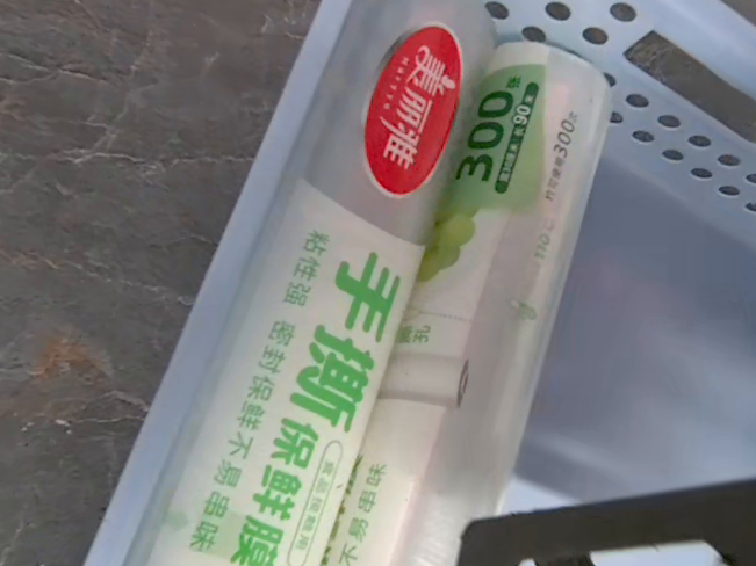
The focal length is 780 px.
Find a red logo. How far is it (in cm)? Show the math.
Position in the image: (416, 91)
Edge pixels: (391, 194), (433, 27)
Span in the image = √((433 − 391)² + (194 − 27)²) = 172 px
Real span ≈ 5.0 cm
Depth = focal length × real span ÷ span in the image = 780 × 5.0 ÷ 172 = 22.7 cm
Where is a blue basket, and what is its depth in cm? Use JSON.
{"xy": [695, 390], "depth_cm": 31.1}
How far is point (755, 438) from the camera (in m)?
0.32
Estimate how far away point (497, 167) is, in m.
0.24
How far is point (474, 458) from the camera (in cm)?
22.8
